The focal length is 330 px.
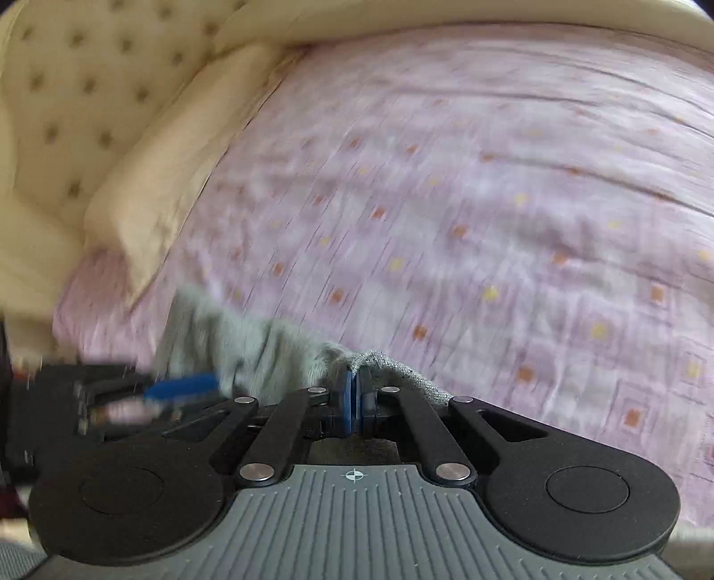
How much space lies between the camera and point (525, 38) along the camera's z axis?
0.990 feet

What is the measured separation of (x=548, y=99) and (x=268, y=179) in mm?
345

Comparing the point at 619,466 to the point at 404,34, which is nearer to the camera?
the point at 619,466

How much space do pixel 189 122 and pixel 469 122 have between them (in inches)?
20.45

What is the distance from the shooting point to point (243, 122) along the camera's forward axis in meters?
0.551

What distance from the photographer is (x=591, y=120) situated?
218 millimetres

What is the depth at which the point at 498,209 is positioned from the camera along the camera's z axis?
233 mm

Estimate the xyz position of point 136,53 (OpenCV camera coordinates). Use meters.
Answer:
(-0.595, -0.672, 0.564)

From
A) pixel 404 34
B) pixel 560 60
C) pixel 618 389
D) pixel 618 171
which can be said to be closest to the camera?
pixel 618 389

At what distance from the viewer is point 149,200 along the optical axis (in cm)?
48.4

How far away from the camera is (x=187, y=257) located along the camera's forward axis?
432 millimetres

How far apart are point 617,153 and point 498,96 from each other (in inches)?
5.62

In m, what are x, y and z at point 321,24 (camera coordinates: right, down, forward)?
(-0.068, -0.557, 0.501)

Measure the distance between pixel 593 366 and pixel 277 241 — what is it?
303 millimetres

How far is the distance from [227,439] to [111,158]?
946 millimetres

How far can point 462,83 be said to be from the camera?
31.2 centimetres

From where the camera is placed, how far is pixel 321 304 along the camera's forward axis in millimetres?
278

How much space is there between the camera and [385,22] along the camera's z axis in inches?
17.60

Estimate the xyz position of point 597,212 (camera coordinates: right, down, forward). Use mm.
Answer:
(178, -65, 192)

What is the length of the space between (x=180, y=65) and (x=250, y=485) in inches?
41.27

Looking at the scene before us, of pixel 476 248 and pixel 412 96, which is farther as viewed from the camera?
pixel 412 96

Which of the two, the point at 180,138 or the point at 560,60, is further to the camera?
the point at 180,138

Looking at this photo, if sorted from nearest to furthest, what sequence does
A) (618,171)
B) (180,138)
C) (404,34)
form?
(618,171) < (404,34) < (180,138)
